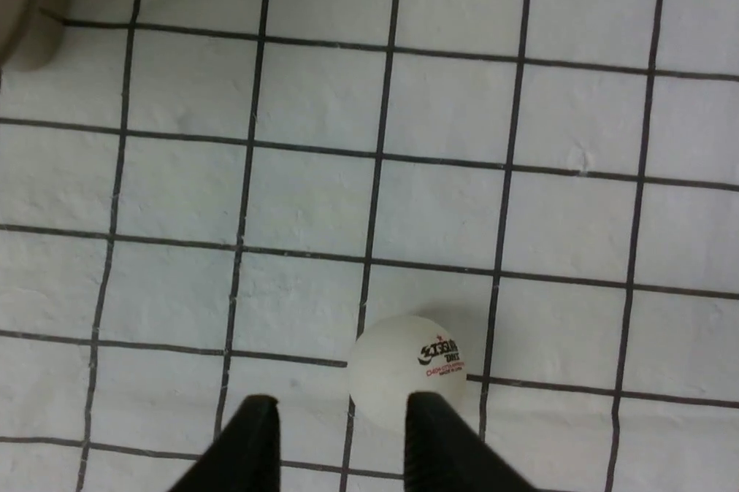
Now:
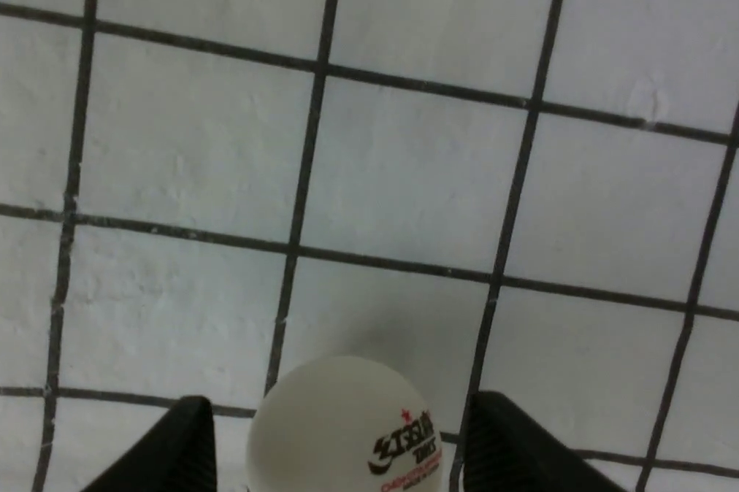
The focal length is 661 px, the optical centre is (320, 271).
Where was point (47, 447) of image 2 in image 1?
[224, 388]
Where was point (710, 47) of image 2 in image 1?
[615, 124]
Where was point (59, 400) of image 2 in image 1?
[232, 358]
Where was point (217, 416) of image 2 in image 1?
[324, 367]
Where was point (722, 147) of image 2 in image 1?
[634, 183]
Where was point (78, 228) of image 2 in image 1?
[243, 254]
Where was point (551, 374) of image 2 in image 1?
[540, 334]
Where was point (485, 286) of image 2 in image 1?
[490, 278]
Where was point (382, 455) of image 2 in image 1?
[425, 355]
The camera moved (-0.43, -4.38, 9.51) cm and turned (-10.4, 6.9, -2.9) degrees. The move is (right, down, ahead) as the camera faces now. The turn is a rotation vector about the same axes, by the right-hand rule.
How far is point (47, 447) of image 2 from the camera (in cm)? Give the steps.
In image 1: (224, 388)
Lens distortion: small
With the camera's turn undone = (224, 388) rotated by (10.4, -6.9, 2.9) degrees = (140, 261)
Disparity in y = 261 − 447 = -186 px
Pixels from centre = 261 − 271 = -10 px
Depth = (focal length × move down − pixels from centre × move ahead) / disparity = (661 × (-4.38) − (-10) × 9.51) / (-186) = (-2895.18 − (-95.1)) / (-186) = -2800.08 / (-186) = 15.1 cm
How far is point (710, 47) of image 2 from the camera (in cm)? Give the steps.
In image 1: (615, 124)
Lens distortion: small
With the camera's turn undone = (615, 124) rotated by (10.4, -6.9, 2.9) degrees = (547, 15)
Disparity in x = 547 − 710 = -163 px
Pixels from centre = 547 − 320 = 227 px
Depth = (focal length × move right − pixels from centre × move ahead) / disparity = (661 × (-0.43) − 227 × 9.51) / (-163) = (-284.23 − 2158.77) / (-163) = -2443 / (-163) = 15.0 cm
